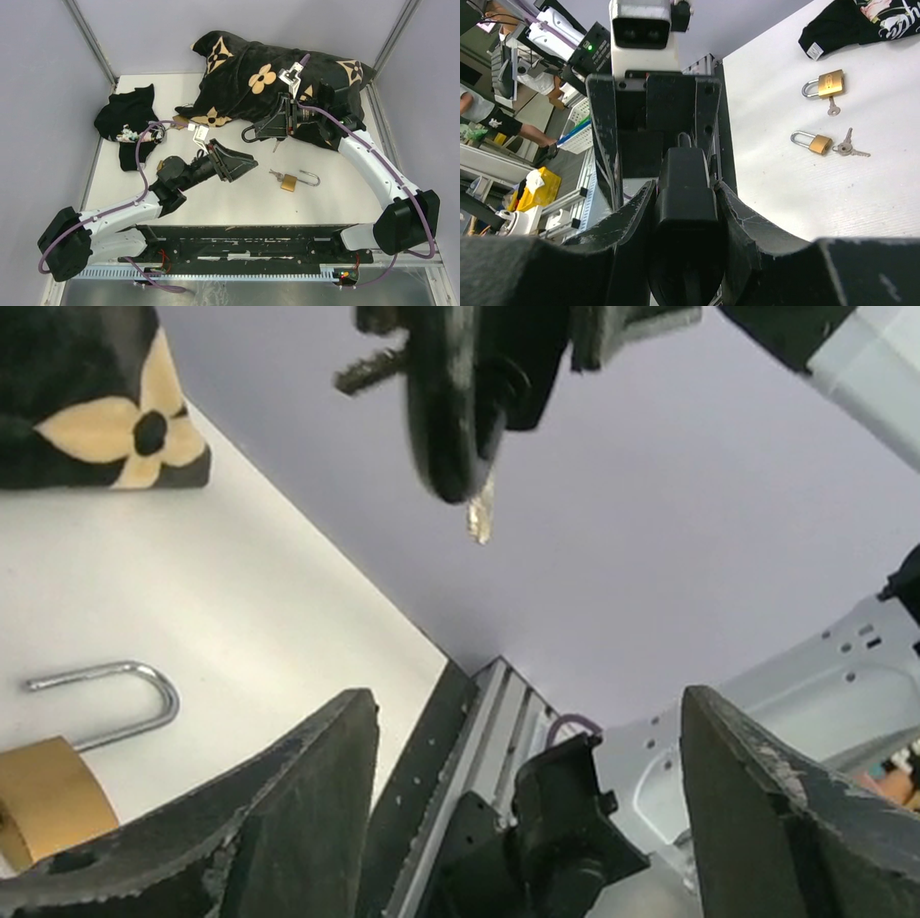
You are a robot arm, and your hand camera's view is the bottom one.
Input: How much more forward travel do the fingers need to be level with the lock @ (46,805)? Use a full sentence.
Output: In the pointing direction, the distance still to close between the jaws and the lock @ (46,805) is 7.3 cm.
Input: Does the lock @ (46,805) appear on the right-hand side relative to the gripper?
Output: nope
